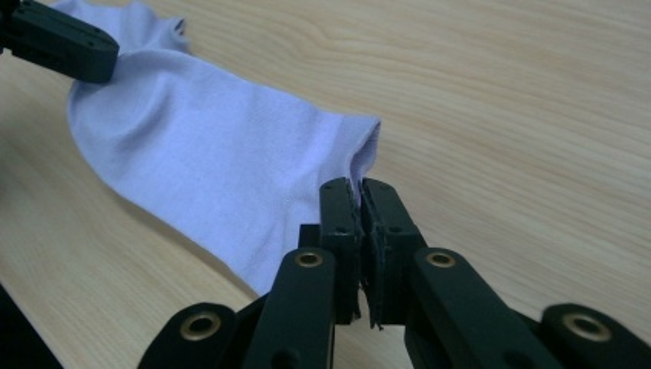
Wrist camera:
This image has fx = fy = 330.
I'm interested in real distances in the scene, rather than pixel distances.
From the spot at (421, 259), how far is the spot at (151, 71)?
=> 0.175 m
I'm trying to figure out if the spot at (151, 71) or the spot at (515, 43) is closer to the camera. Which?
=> the spot at (151, 71)
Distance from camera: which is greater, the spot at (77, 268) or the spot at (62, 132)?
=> the spot at (62, 132)
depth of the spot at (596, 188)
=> 0.160 m
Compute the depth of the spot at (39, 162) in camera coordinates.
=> 0.226 m
